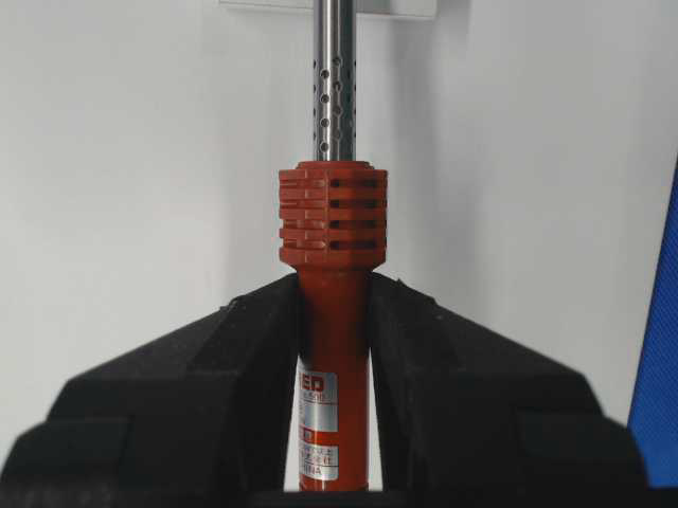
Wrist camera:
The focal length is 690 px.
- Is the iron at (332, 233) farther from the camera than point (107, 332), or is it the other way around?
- Point (107, 332) is the farther one.
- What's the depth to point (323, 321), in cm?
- The depth is 15.2cm.
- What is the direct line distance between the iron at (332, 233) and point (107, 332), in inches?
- roughly 3.9in
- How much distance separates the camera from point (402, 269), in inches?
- About 8.7in.
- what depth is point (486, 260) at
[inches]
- The depth is 8.8in.
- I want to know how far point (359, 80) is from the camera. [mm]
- Approximately 202mm.
